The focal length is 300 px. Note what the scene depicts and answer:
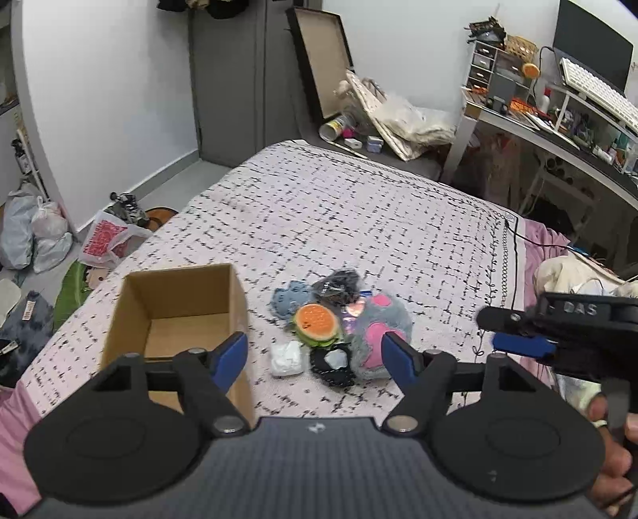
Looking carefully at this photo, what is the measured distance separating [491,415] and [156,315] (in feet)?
1.40

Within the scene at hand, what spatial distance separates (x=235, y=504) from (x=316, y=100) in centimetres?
96.1

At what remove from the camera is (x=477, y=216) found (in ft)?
1.90

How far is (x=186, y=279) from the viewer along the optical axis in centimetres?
34.7

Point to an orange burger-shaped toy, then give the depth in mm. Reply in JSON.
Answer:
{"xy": [317, 323], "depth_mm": 367}

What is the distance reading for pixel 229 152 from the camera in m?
1.56

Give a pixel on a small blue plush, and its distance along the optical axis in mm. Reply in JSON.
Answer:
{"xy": [289, 302], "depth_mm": 402}

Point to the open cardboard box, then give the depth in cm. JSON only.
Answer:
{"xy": [176, 319], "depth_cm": 38.7}

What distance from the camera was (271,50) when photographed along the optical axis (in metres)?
1.06

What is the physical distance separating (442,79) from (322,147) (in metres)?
0.55

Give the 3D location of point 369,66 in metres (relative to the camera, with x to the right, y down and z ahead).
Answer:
(0.210, -0.785, 0.962)

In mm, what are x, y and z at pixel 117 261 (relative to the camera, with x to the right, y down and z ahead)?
(-765, -21, 964)

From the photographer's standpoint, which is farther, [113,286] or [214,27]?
[214,27]

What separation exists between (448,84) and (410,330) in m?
1.00

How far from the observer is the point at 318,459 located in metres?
0.05

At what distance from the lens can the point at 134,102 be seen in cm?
106.0

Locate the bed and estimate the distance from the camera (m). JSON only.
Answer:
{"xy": [359, 208], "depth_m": 0.588}

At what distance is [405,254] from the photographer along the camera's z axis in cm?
50.4

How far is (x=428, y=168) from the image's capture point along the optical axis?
815 mm

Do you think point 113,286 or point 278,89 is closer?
point 113,286
